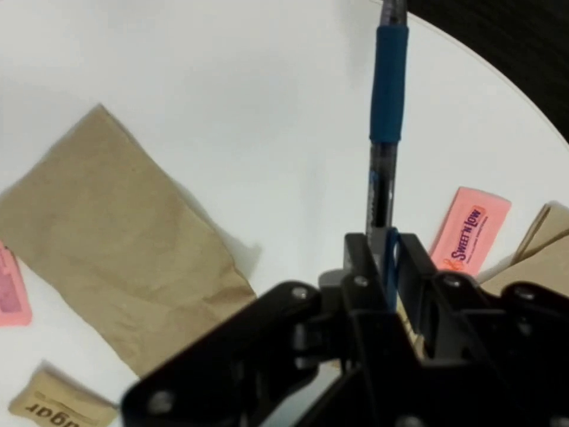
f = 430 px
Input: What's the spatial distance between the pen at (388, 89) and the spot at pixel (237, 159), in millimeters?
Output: Somewhere around 125 mm.
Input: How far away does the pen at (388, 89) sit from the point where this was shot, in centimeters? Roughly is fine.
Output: Estimated at 16 cm.
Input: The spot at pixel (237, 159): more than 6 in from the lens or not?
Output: yes
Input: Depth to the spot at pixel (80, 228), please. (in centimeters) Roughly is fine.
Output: I'd estimate 27 cm.
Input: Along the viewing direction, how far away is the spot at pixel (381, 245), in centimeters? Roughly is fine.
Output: It's 17 cm away.
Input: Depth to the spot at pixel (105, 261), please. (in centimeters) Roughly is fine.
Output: Estimated at 28 cm.
